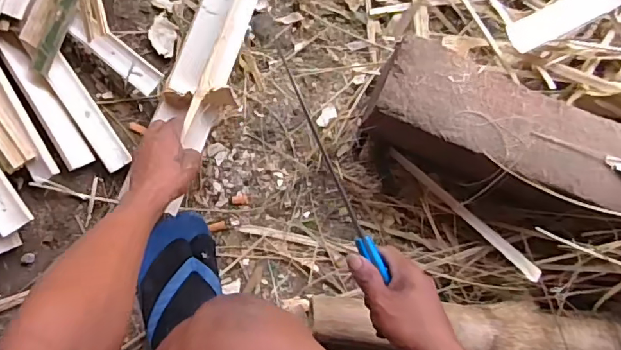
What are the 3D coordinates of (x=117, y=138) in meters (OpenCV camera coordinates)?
(-0.260, -0.049, 0.652)

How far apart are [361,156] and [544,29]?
0.283 metres

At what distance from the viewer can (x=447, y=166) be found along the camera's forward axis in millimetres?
720

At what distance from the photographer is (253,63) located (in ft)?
2.394

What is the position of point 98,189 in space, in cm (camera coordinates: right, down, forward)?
(-28.8, 2.0, 65.6)

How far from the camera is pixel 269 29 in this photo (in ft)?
2.396

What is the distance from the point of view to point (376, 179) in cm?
75.5

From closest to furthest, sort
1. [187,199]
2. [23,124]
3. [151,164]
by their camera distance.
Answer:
1. [151,164]
2. [23,124]
3. [187,199]

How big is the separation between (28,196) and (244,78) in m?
0.336

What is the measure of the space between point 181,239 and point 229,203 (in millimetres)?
87

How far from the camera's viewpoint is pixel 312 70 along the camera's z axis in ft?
2.471

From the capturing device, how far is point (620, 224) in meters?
0.680

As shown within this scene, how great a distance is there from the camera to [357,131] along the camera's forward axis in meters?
0.751

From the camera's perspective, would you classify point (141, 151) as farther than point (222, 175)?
No

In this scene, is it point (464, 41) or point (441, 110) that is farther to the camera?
point (464, 41)

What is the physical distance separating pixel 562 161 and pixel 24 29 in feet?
2.259

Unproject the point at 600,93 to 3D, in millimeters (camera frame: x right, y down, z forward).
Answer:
(363, -105, 700)

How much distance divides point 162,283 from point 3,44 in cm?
37.3

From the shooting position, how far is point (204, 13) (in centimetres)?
70.2

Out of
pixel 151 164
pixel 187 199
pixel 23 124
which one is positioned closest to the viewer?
pixel 151 164

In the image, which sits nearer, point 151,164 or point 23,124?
point 151,164

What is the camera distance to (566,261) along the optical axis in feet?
2.359
